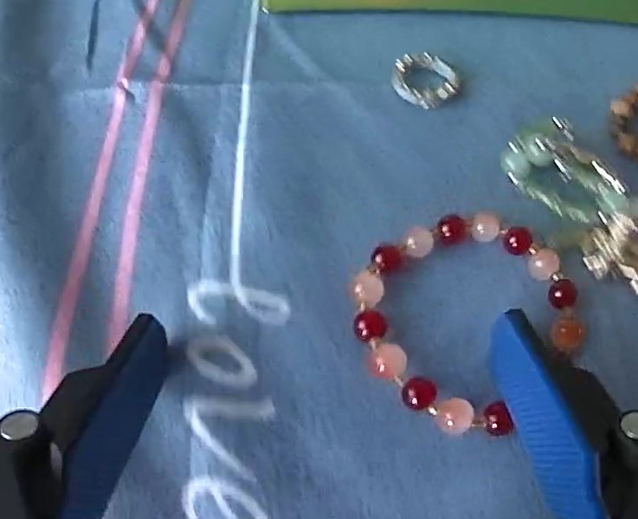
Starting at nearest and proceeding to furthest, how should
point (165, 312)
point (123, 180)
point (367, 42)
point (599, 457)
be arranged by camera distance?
point (599, 457) < point (165, 312) < point (123, 180) < point (367, 42)

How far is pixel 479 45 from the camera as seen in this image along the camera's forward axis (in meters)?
0.181

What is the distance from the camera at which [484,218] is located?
14.1cm

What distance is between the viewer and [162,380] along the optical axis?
0.119 meters

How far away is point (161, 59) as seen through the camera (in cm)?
18.2

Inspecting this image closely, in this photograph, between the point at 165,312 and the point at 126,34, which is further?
the point at 126,34

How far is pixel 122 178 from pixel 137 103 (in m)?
0.033

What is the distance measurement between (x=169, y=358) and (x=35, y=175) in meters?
0.080

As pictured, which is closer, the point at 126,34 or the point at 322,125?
the point at 322,125

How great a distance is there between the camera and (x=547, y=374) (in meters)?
0.092

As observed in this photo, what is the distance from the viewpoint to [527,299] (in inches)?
5.18

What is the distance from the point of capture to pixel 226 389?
12.2 cm

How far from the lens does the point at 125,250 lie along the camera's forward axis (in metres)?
0.142

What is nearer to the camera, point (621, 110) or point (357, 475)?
point (357, 475)

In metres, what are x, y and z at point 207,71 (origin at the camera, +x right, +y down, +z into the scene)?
(-0.040, -0.066, 0.177)

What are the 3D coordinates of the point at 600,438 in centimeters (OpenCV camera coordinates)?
(4.4, 3.0, 7.4)

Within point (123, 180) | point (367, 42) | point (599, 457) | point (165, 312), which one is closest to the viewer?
point (599, 457)

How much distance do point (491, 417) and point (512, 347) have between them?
19 millimetres

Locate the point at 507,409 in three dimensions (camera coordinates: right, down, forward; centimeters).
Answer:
(4.3, 3.6, 11.5)

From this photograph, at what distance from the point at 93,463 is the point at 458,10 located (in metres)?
0.195

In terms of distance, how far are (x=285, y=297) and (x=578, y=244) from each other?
0.269 feet

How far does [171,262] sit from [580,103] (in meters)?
0.145

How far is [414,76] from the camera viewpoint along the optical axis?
0.172 meters
